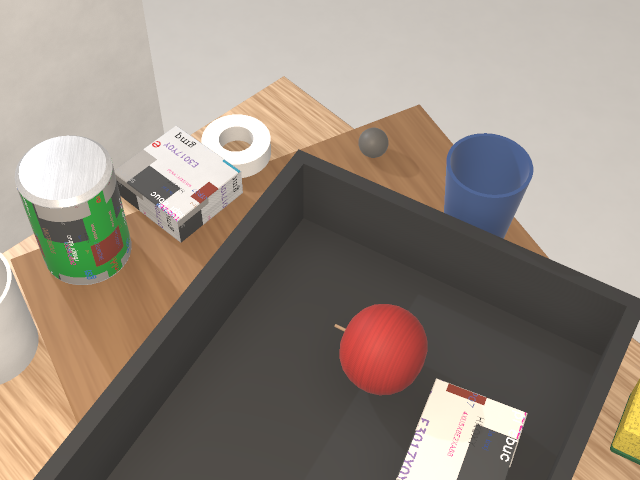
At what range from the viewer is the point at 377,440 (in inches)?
27.07

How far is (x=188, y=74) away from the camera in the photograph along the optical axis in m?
2.082

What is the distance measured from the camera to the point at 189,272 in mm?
781

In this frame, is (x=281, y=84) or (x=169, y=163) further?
(x=281, y=84)

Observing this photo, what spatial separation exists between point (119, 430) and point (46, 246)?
0.172 meters

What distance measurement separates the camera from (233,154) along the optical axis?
838mm

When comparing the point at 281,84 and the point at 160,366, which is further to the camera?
the point at 281,84

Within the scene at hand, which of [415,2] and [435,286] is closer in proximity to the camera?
[435,286]

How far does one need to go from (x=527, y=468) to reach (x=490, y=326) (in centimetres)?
12.3

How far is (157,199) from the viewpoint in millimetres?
788

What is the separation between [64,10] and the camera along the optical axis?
102.8cm

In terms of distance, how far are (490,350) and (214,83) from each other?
1.449 metres

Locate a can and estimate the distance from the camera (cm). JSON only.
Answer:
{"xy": [74, 209], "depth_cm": 69.0}

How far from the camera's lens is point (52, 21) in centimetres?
102.6

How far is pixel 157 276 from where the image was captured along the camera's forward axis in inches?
30.62

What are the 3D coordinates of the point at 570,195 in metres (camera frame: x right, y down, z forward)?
(0.514, -0.091, 1.885)

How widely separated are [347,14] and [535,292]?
1612 millimetres

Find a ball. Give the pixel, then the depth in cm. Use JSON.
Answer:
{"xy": [373, 142], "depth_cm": 84.3}

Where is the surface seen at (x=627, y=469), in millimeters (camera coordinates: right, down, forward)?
(228, 170, 682)
